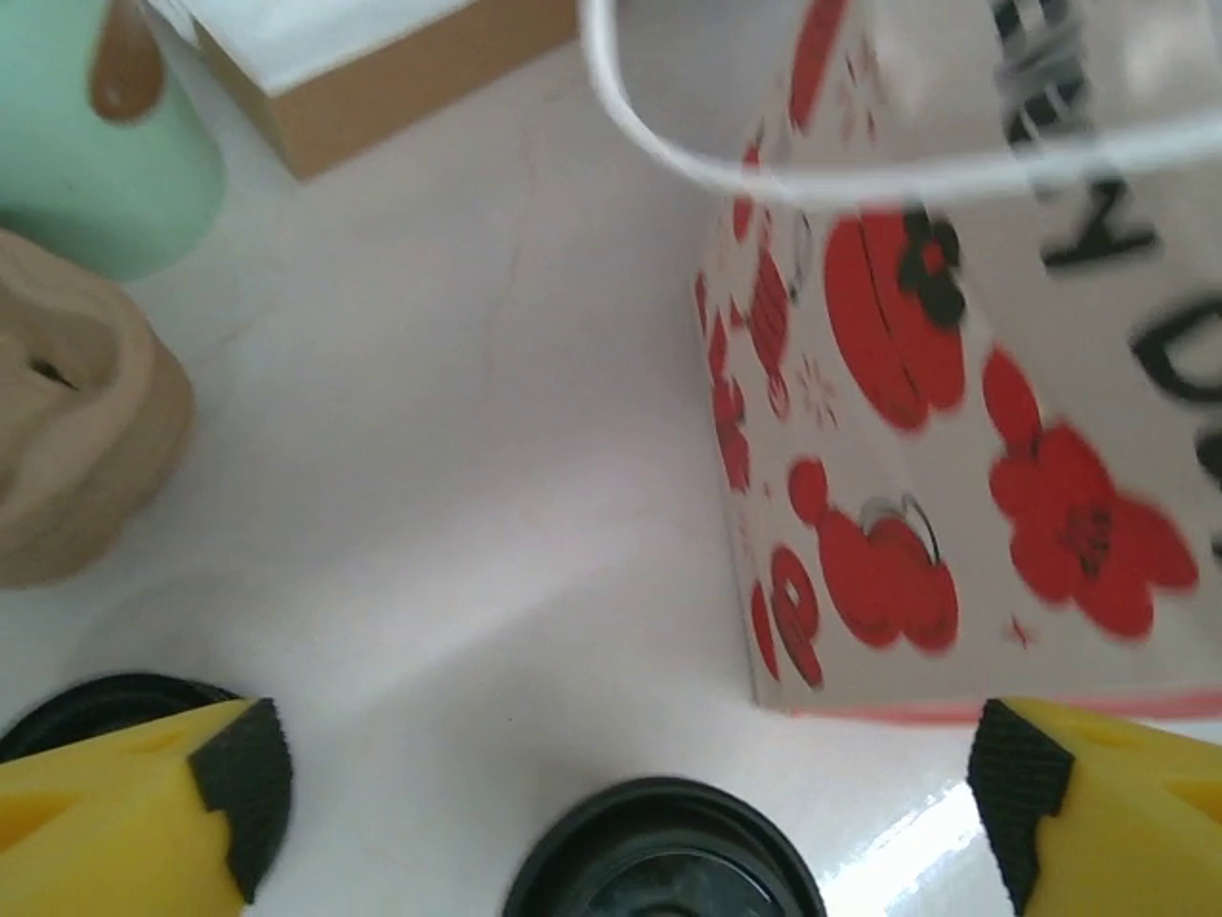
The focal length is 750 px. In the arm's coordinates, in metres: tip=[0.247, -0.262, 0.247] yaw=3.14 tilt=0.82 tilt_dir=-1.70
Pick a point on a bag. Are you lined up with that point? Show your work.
Bag: pixel (965, 381)
Spot straight below the gripper: (552, 739)
Gap right in the picture ≈ 0.075 m
Gap up in the picture ≈ 0.067 m
Picture right, in the arm's axes = (cos(yaw), sin(yaw)) = (cos(3.14), sin(3.14)) = (-1.000, 0.002)
Picture up, in the arm's axes = (-sin(yaw), cos(yaw)) = (-0.002, -1.000)
Move = gap right × picture right + gap up × picture up = 0.075 × (-1.000, 0.002) + 0.067 × (-0.002, -1.000) = (-0.075, -0.067) m
New position = tip + move = (0.247, -0.262) + (-0.075, -0.067) = (0.172, -0.329) m
Distance to move = √((-0.075)² + (-0.067)²) = 0.101 m
Lined up (within 0.02 m)? 0.101 ≥ 0.02, so no
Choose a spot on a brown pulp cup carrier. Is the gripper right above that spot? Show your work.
Brown pulp cup carrier: pixel (83, 325)
Spot straight below the gripper: (552, 739)
Gap right in the picture ≈ -0.165 m
Gap up in the picture ≈ 0.133 m
Picture right, in the arm's axes = (cos(yaw), sin(yaw)) = (cos(3.14), sin(3.14)) = (-1.000, 0.002)
Picture up, in the arm's axes = (-sin(yaw), cos(yaw)) = (-0.002, -1.000)
Move = gap right × picture right + gap up × picture up = -0.165 × (-1.000, 0.002) + 0.133 × (-0.002, -1.000) = (0.165, -0.133) m
New position = tip + move = (0.247, -0.262) + (0.165, -0.133) = (0.412, -0.395) m
Distance to move = √(0.165² + (-0.133)²) = 0.212 m
Lined up (within 0.02 m)? 0.212 ≥ 0.02, so no
